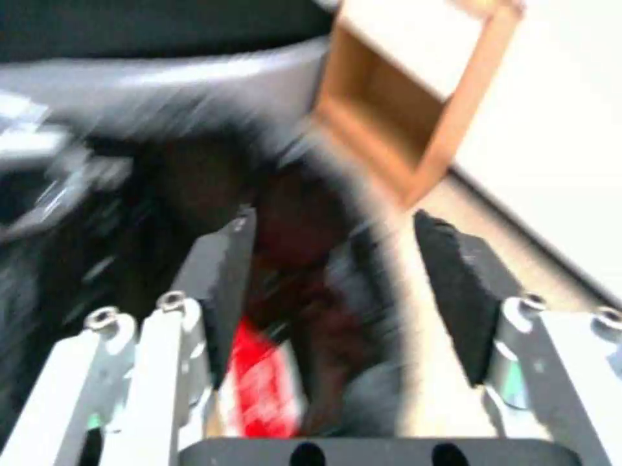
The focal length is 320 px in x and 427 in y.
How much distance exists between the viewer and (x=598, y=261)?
36.84 inches

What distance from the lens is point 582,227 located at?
0.936m

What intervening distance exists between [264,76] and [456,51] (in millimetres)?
484

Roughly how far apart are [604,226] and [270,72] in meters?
1.010

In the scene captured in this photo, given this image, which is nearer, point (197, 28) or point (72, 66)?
point (72, 66)

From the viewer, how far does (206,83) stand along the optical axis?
2.436ft

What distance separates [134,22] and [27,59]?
0.581 ft

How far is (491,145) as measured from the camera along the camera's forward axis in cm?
100.4

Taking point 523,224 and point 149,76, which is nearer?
point 149,76

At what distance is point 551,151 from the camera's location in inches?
36.64

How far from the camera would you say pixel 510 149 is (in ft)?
3.211

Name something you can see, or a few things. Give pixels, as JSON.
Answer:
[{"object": "red-and-white packet", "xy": [262, 381]}]

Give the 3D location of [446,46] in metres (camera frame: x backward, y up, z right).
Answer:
(-0.733, 0.332, 0.315)

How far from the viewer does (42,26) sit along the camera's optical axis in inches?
20.35

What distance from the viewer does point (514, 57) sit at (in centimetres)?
91.7

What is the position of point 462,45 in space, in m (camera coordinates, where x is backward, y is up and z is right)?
(-0.712, 0.324, 0.341)

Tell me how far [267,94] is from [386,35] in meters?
0.341

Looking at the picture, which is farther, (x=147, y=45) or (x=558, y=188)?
(x=558, y=188)
